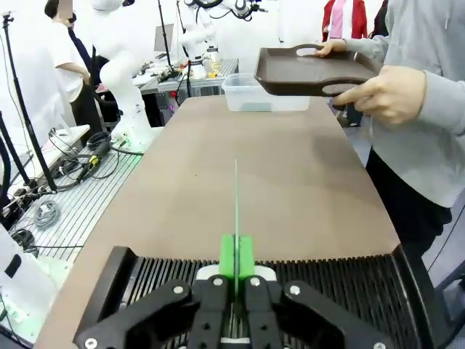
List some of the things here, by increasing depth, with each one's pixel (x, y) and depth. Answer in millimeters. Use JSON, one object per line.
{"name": "black ribbed tray", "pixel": [371, 289], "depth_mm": 311}
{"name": "coiled gray cable", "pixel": [46, 215], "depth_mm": 750}
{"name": "clear plastic bin", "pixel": [243, 93], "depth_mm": 863}
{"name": "black tripod stand", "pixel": [172, 73], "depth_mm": 2096}
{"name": "red jacket", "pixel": [359, 14], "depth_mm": 2152}
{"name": "computer monitor", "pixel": [159, 46], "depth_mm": 2862}

